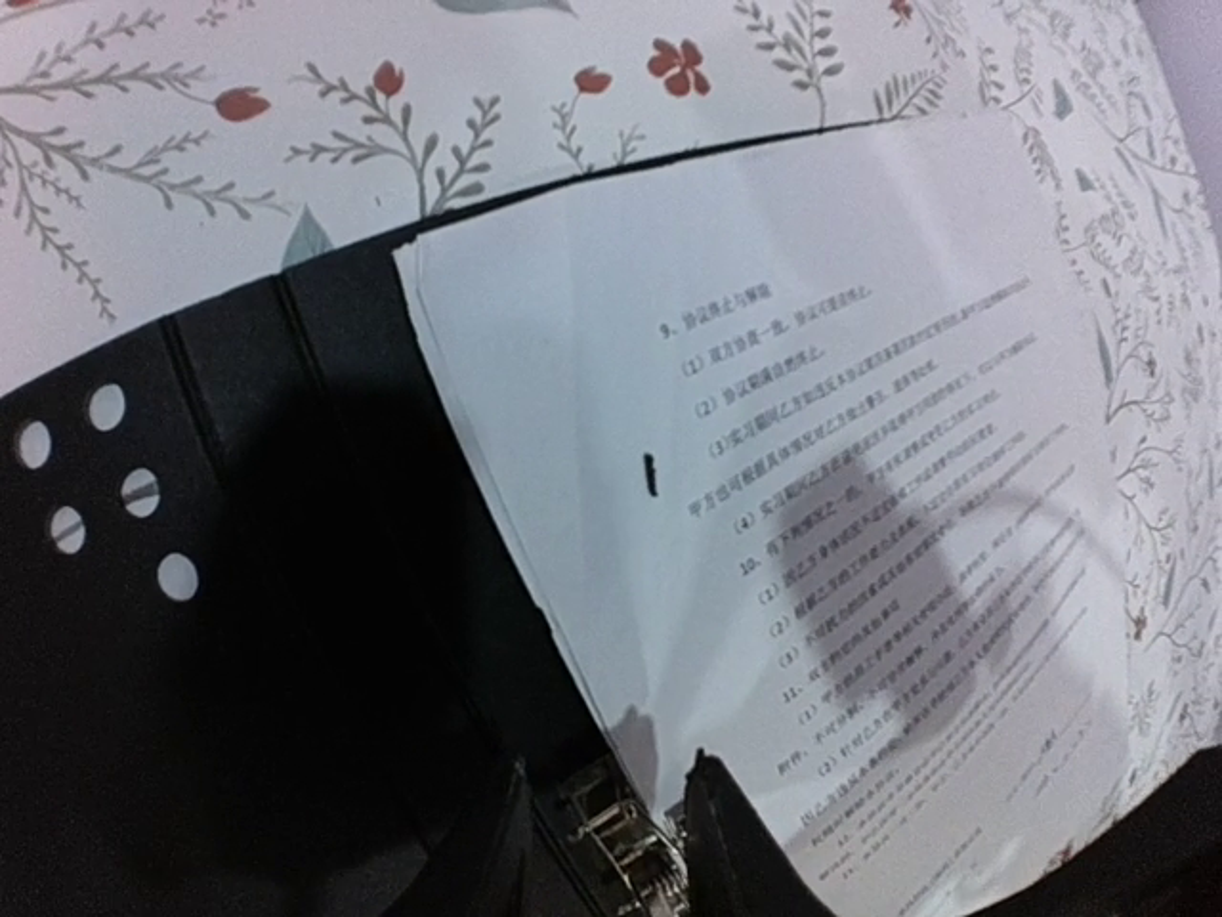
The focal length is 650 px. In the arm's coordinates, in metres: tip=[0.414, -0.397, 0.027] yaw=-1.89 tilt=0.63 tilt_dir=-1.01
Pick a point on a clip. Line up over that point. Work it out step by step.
Clip: at (621, 841)
Where the gripper would land: (608, 786)
Error right in the image ≈ -0.009 m
Error up in the image ≈ 0.005 m, after correcting for the viewing angle (in raw pixels, the point is below the landing spot)
Image right, in the arm's axes = (cos(yaw), sin(yaw)) = (cos(-1.89), sin(-1.89)) = (-0.314, -0.949)
Image up, in the arm's axes = (-sin(yaw), cos(yaw)) = (0.949, -0.314)
Move = error right · image right + error up · image up = -0.009 · (-0.314, -0.949) + 0.005 · (0.949, -0.314) = (0.008, 0.007) m
Target = tip + move = (0.414, -0.397) + (0.008, 0.007) = (0.422, -0.390) m
Distance to move = √(0.008² + 0.007²) = 0.011 m
Lined up to begin with (within 0.02 m)? 0.011 < 0.02, so yes
